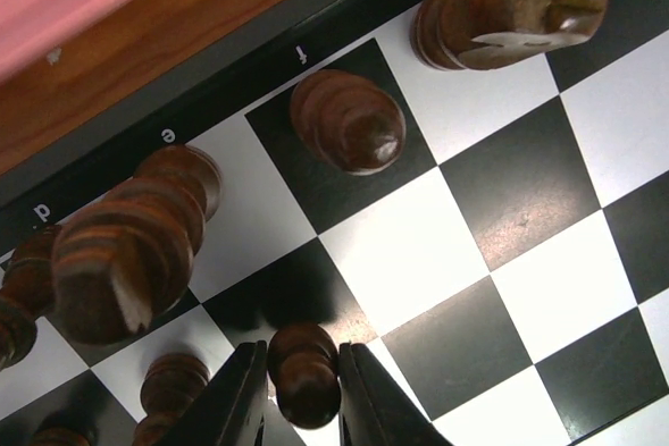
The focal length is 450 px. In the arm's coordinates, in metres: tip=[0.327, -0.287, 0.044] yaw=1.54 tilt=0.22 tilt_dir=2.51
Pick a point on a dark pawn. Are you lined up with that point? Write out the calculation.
Dark pawn: at (306, 372)
Spot straight below the gripper: (304, 370)
Gap right in the picture ≈ -0.001 m
Gap up in the picture ≈ 0.007 m
Picture right, in the arm's axes = (cos(yaw), sin(yaw)) = (cos(1.54), sin(1.54)) = (0.031, 1.000)
Picture up, in the arm's axes = (-sin(yaw), cos(yaw)) = (-1.000, 0.031)
Move = gap right * picture right + gap up * picture up = -0.001 * (0.031, 1.000) + 0.007 * (-1.000, 0.031) = (-0.007, -0.001) m
Goal = tip + move = (0.327, -0.287) + (-0.007, -0.001) = (0.320, -0.288) m
Distance to move = sqrt((-0.007)^2 + (-0.001)^2) = 0.007 m
Lined up (within 0.02 m)? 0.007 < 0.02, so yes
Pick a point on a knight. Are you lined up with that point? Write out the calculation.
Knight: at (493, 17)
Spot straight below the gripper: (304, 370)
Gap right in the picture ≈ 0.024 m
Gap up in the picture ≈ 0.068 m
Picture right, in the arm's axes = (cos(yaw), sin(yaw)) = (cos(1.54), sin(1.54)) = (0.031, 1.000)
Picture up, in the arm's axes = (-sin(yaw), cos(yaw)) = (-1.000, 0.031)
Move = gap right * picture right + gap up * picture up = 0.024 * (0.031, 1.000) + 0.068 * (-1.000, 0.031) = (-0.067, 0.026) m
Goal = tip + move = (0.327, -0.287) + (-0.067, 0.026) = (0.260, -0.261) m
Distance to move = sqrt((-0.067)^2 + 0.026^2) = 0.072 m
Lined up (within 0.02 m)? 0.072 >= 0.02, so no
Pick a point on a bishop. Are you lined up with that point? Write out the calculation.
Bishop: at (348, 120)
Spot straight below the gripper: (304, 370)
Gap right in the picture ≈ 0.001 m
Gap up in the picture ≈ 0.054 m
Picture right, in the arm's axes = (cos(yaw), sin(yaw)) = (cos(1.54), sin(1.54)) = (0.031, 1.000)
Picture up, in the arm's axes = (-sin(yaw), cos(yaw)) = (-1.000, 0.031)
Move = gap right * picture right + gap up * picture up = 0.001 * (0.031, 1.000) + 0.054 * (-1.000, 0.031) = (-0.054, 0.003) m
Goal = tip + move = (0.327, -0.287) + (-0.054, 0.003) = (0.273, -0.284) m
Distance to move = sqrt((-0.054)^2 + 0.003^2) = 0.054 m
Lined up (within 0.02 m)? 0.054 >= 0.02, so no
